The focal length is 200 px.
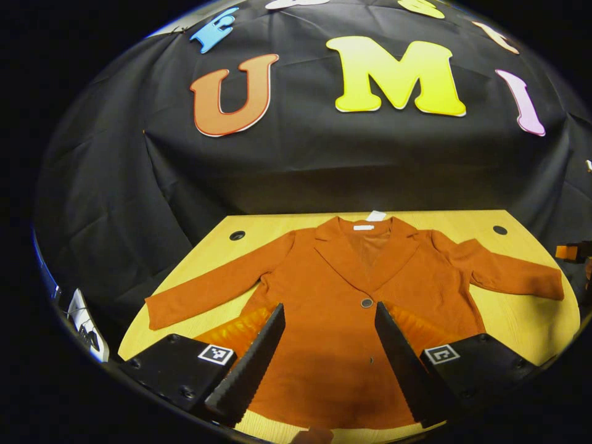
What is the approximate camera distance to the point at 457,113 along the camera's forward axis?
302 millimetres

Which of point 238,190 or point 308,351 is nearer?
point 308,351

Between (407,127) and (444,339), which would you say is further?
(407,127)

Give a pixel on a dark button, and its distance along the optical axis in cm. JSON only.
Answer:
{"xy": [366, 303], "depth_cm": 29.3}

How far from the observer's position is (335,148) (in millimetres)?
459

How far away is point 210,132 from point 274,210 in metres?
0.368

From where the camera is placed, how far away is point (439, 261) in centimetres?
31.9

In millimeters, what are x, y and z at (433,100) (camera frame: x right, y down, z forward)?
(319, -358, 312)

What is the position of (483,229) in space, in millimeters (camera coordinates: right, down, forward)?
(513, 20, 363)

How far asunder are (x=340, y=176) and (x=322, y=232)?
0.175m

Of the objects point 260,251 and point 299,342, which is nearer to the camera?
point 299,342

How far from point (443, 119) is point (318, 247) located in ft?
1.625

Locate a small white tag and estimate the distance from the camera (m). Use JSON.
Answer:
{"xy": [376, 215], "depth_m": 0.538}

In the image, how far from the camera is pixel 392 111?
1.217ft

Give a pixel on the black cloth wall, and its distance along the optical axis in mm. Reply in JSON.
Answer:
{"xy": [335, 160], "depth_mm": 477}

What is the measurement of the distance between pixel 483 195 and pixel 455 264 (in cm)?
33.4

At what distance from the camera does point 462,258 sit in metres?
0.303

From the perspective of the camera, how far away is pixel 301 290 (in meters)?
0.356

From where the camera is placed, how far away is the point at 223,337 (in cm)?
8.9

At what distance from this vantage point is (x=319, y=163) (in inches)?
19.48

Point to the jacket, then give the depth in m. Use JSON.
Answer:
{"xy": [341, 308], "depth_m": 0.296}
